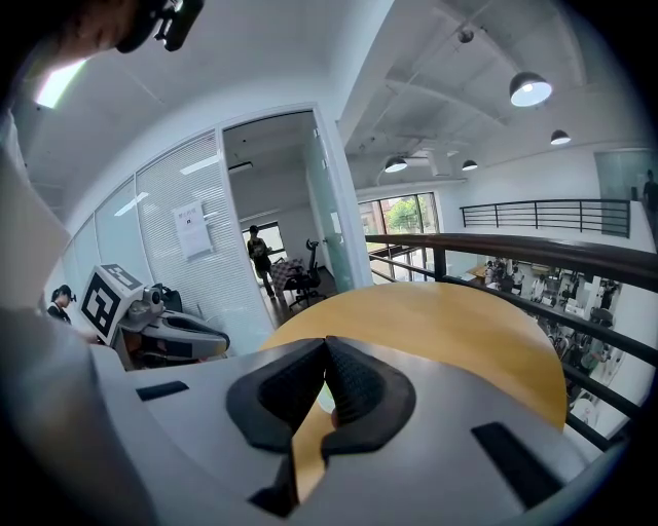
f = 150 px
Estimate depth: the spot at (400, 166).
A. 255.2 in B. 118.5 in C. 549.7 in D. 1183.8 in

B

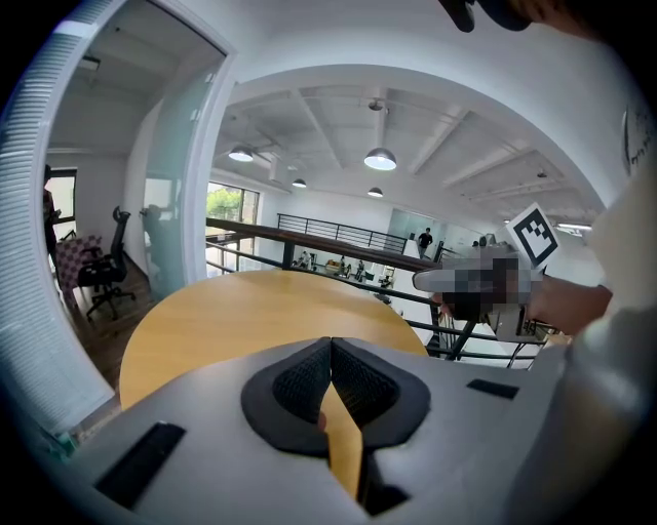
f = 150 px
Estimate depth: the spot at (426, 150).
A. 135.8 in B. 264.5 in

A

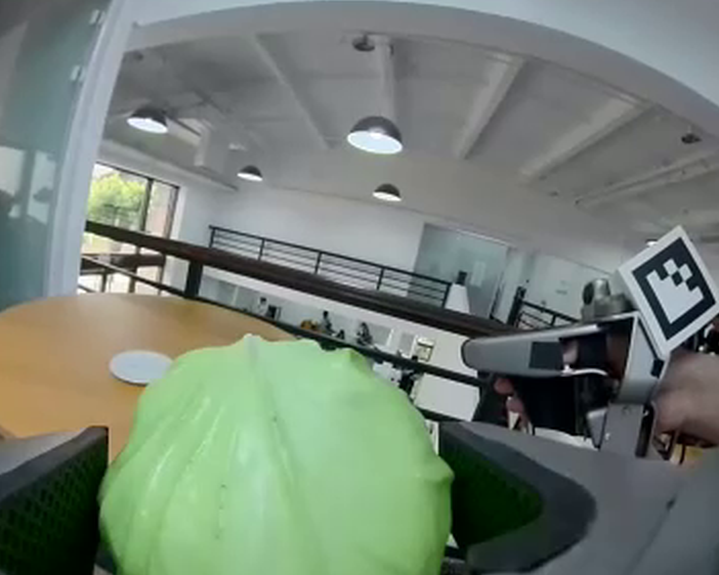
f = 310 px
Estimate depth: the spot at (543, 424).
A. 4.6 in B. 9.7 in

B

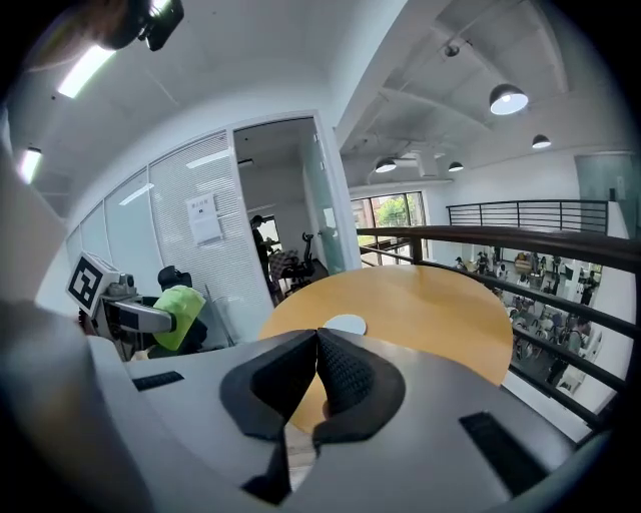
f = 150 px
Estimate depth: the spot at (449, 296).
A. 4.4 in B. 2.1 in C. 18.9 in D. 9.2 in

C

